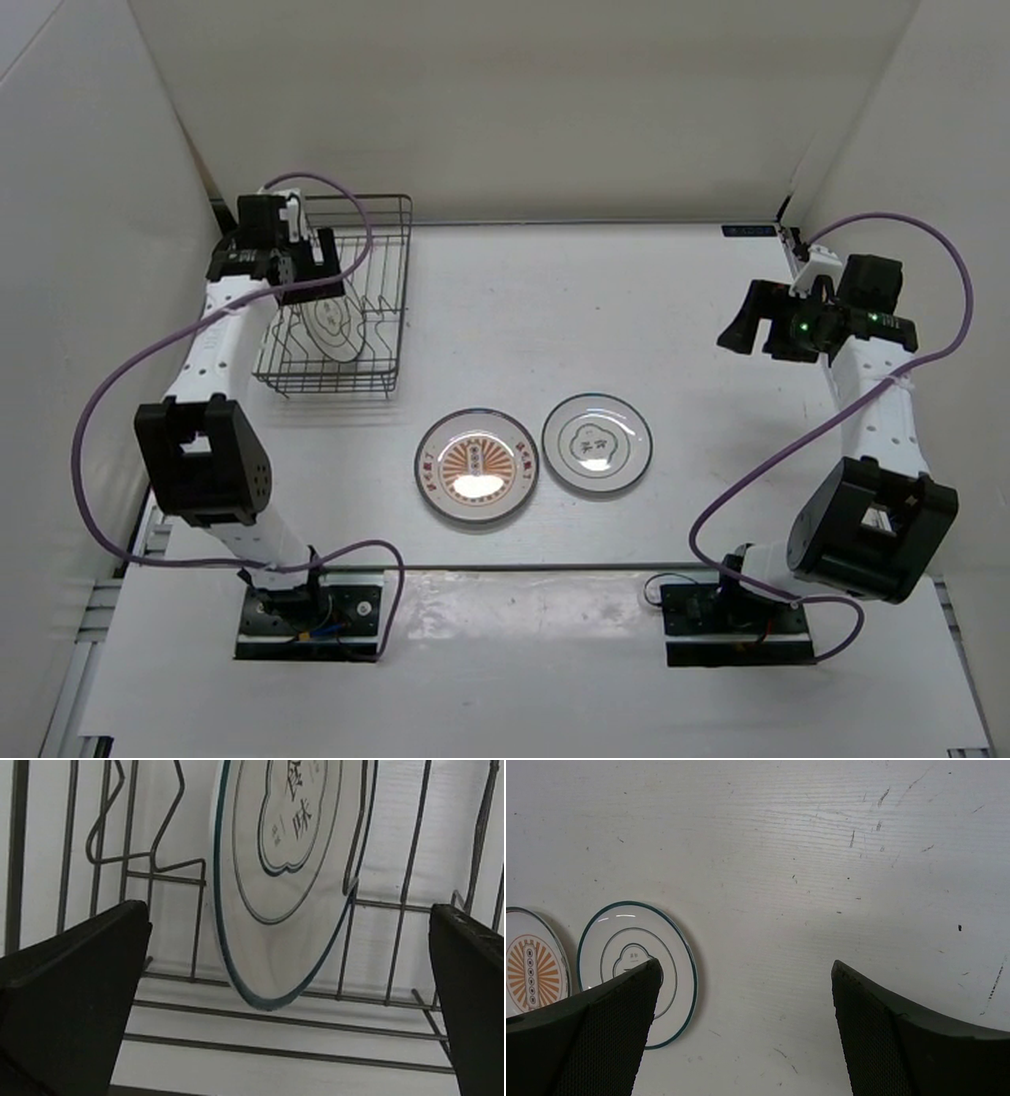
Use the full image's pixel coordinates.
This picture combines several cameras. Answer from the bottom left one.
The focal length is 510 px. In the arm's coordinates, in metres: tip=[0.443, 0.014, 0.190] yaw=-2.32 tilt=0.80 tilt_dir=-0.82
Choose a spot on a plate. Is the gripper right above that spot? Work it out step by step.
Plate: at (289, 802)
Where the gripper would land: (281, 880)
Offset right in the image ≈ 0.004 m
Offset up in the image ≈ 0.034 m
Image right, in the arm's axes = (cos(yaw), sin(yaw)) = (cos(-2.32), sin(-2.32)) = (-0.681, -0.732)
Image up, in the arm's axes = (-sin(yaw), cos(yaw)) = (0.732, -0.681)
Move = offset right × image right + offset up × image up = 0.004 × (-0.681, -0.732) + 0.034 × (0.732, -0.681) = (0.022, -0.026) m
New position = tip + move = (0.443, 0.014) + (0.022, -0.026) = (0.465, -0.012) m
Length of the move = √(0.022² + (-0.026)²) = 0.034 m
Lined up (within 0.02 m)? 0.034 ≥ 0.02, so no
